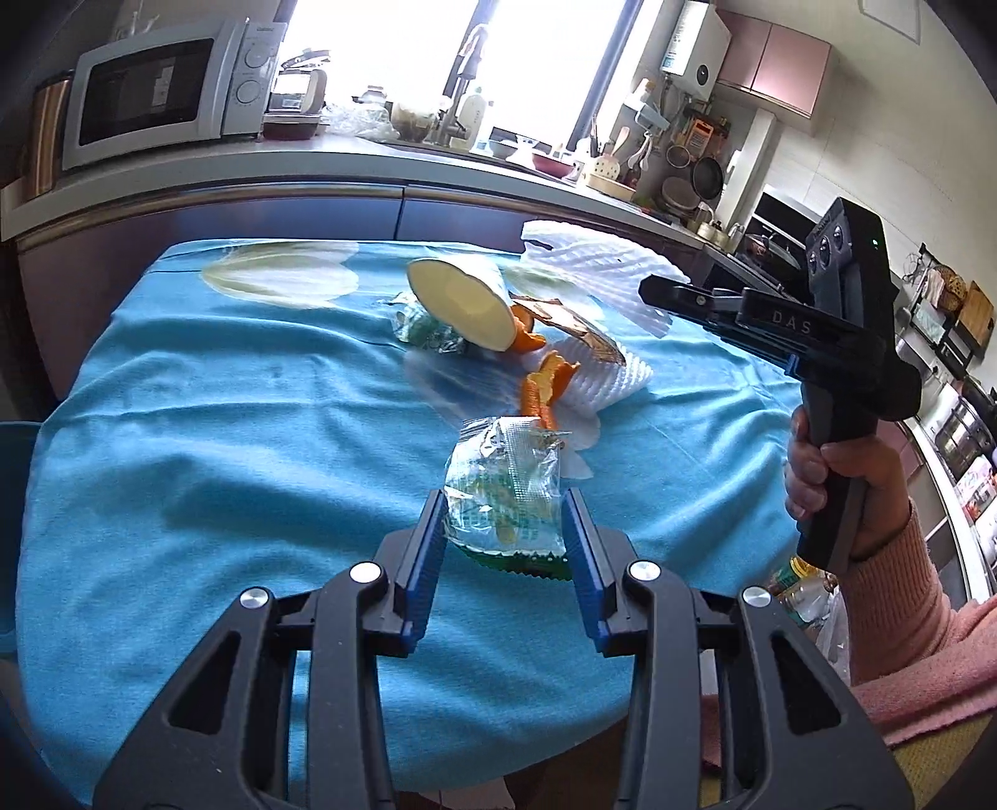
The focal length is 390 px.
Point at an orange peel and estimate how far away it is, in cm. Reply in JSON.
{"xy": [546, 387], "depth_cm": 25.2}
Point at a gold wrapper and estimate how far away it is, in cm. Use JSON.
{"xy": [574, 324], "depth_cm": 29.9}
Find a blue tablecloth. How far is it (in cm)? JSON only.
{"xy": [187, 468], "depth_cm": 12.9}
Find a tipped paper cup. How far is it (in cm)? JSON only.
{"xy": [462, 303], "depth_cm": 25.8}
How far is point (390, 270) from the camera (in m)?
0.353
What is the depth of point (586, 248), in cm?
20.0
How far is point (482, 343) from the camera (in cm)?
27.2
